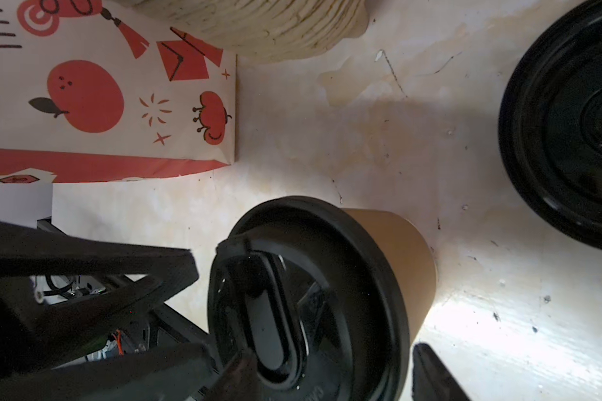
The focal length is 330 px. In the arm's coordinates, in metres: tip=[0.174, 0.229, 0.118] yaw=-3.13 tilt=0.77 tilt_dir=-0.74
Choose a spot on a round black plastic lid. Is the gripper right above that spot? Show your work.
Round black plastic lid: at (308, 318)
Spot straight below the gripper: (348, 358)
Gap right in the picture ≈ -0.015 m
Gap up in the picture ≈ 0.009 m
Picture right, in the arm's axes = (cos(yaw), sin(yaw)) = (cos(-3.13), sin(-3.13)) = (-1.000, -0.012)
Picture up, in the arm's axes = (-sin(yaw), cos(yaw)) = (0.012, -1.000)
Move = gap right · picture right + gap up · picture up = -0.015 · (-1.000, -0.012) + 0.009 · (0.012, -1.000) = (0.015, -0.009) m
Target = tip + move = (0.174, 0.229) + (0.015, -0.009) = (0.189, 0.220) m
Distance to move = √(0.015² + (-0.009)²) = 0.017 m
Lined up (within 0.02 m)? 0.017 < 0.02, so yes
